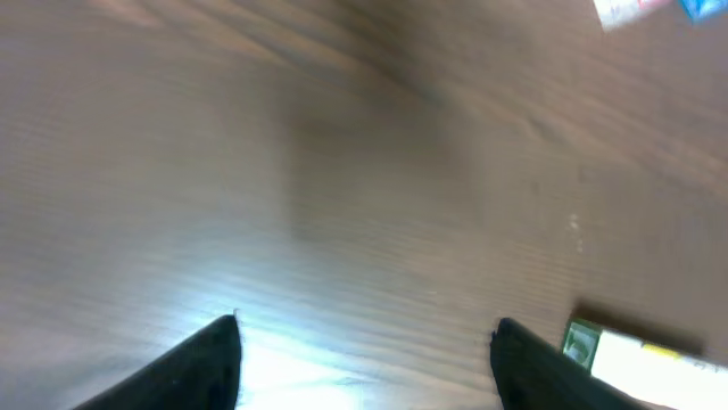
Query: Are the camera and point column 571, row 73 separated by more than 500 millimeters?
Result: Nope.
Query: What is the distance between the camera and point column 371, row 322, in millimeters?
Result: Looks like 233 millimeters.
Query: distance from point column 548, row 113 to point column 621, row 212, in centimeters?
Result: I'd say 9.2 centimeters.
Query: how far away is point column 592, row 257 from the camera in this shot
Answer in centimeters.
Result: The camera is 26.3 centimeters from point column 592, row 257.
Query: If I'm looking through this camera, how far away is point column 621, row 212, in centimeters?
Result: That's 26.9 centimeters.
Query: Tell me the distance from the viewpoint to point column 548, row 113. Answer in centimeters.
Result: Estimated at 25.9 centimeters.
